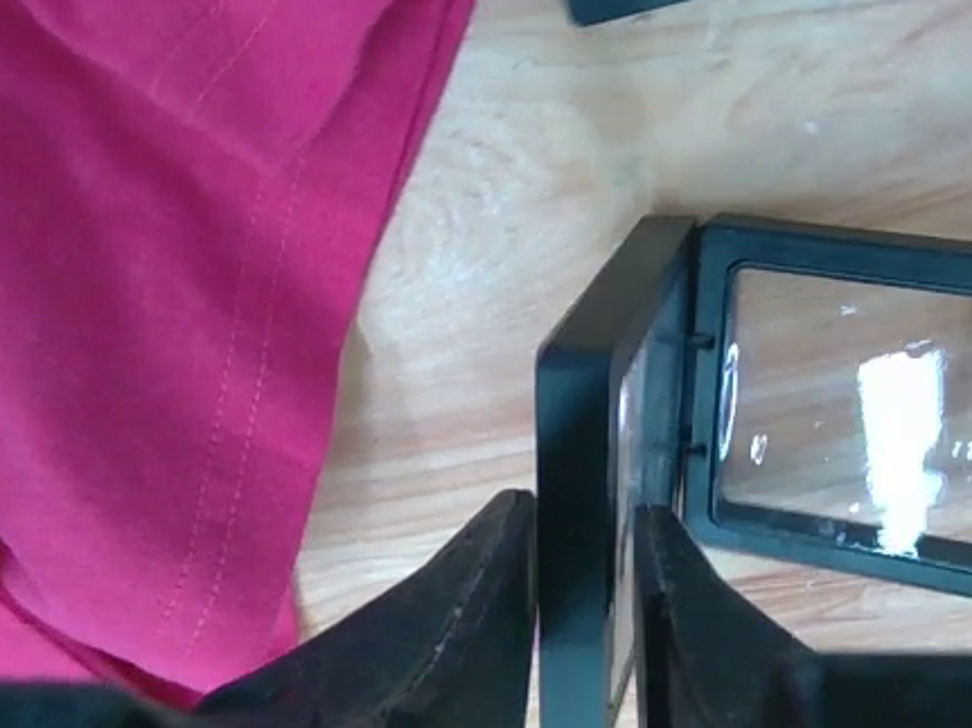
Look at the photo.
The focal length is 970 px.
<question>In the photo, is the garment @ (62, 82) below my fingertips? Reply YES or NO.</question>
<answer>NO.</answer>
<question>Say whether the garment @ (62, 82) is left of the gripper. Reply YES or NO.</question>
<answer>YES</answer>
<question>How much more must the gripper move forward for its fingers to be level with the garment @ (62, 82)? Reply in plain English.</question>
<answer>I'd say 6.1 cm.</answer>
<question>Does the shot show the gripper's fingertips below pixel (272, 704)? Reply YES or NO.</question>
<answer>NO.</answer>
